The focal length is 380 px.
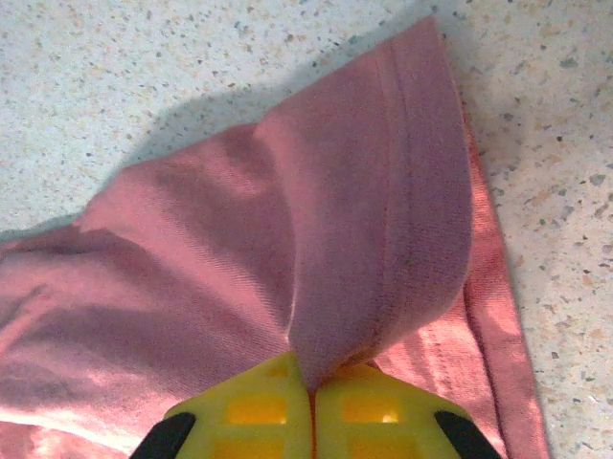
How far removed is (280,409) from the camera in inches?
2.79

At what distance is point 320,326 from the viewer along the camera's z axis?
0.089m

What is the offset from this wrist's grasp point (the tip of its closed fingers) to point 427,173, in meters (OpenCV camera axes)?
(0.031, -0.051, 0.009)

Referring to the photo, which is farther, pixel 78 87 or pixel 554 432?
pixel 78 87

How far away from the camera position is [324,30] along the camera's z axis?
139 mm

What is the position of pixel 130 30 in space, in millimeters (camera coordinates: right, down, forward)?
(-88, -101, 185)

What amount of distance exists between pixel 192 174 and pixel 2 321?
0.648 feet

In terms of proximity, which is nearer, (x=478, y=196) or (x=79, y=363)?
(x=478, y=196)

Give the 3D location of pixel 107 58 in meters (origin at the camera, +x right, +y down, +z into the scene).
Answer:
(-0.106, -0.093, 0.197)

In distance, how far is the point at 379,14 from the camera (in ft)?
0.422

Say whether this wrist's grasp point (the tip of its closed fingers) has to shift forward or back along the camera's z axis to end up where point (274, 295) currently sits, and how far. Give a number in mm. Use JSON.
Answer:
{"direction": "forward", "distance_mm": 58}

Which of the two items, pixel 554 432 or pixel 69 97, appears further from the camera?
pixel 69 97

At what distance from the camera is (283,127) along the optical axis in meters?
0.134

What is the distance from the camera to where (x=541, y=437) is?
132 mm

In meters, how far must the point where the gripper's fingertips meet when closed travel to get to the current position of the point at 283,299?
0.059

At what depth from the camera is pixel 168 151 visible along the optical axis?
190 mm

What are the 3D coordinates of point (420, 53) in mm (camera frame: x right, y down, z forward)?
(34, -55, 113)

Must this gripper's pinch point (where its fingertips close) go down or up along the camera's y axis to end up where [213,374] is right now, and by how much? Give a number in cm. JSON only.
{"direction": "down", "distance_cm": 3.0}

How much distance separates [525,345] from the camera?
0.425 ft

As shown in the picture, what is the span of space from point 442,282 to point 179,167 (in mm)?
124

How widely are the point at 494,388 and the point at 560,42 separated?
11.7 centimetres

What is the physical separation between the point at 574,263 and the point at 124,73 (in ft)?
0.708

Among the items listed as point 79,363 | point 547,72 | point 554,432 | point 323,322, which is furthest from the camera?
point 79,363

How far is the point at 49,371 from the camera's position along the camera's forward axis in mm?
213

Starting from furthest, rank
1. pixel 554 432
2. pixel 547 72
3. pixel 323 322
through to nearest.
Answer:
pixel 554 432
pixel 547 72
pixel 323 322

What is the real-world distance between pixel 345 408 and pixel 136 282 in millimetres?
158

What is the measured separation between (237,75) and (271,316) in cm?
10.4
